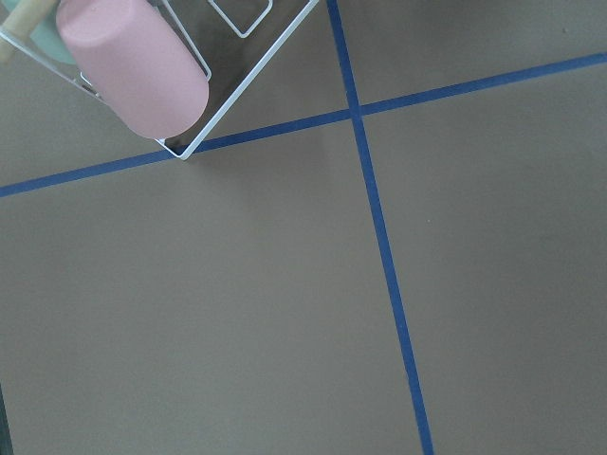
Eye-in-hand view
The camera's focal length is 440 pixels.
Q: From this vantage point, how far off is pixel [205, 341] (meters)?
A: approx. 0.45m
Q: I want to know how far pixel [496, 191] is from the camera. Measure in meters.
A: approx. 0.43m
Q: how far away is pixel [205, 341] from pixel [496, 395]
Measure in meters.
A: approx. 0.29m
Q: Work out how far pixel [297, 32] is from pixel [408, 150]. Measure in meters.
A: approx. 0.16m
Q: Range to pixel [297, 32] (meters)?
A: approx. 0.45m
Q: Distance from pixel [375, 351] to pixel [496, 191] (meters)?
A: approx. 0.20m
